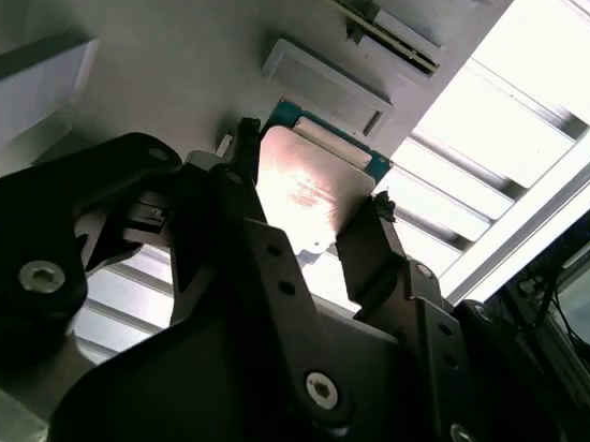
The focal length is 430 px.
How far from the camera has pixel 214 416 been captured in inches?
2.38

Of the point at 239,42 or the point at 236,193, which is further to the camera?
the point at 239,42

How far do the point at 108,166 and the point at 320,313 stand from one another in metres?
0.055

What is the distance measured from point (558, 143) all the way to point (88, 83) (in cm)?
22.6

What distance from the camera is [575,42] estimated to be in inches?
7.32

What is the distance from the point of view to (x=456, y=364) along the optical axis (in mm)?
86

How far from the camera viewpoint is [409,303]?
104mm

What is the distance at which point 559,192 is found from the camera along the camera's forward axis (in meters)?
0.227

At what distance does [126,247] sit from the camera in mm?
100

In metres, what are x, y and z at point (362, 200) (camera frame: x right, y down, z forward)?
(0.023, -0.007, 0.149)

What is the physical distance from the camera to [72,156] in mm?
90

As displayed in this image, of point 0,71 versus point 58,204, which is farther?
point 0,71

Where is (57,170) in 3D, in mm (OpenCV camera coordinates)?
(-48, -10, 84)

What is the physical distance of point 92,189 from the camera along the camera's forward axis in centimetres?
8.4

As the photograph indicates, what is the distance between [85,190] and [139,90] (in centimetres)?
12.3

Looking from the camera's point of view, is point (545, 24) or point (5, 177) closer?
point (5, 177)

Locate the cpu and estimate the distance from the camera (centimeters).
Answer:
[310, 187], 14.6 centimeters

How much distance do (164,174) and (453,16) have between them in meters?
0.139
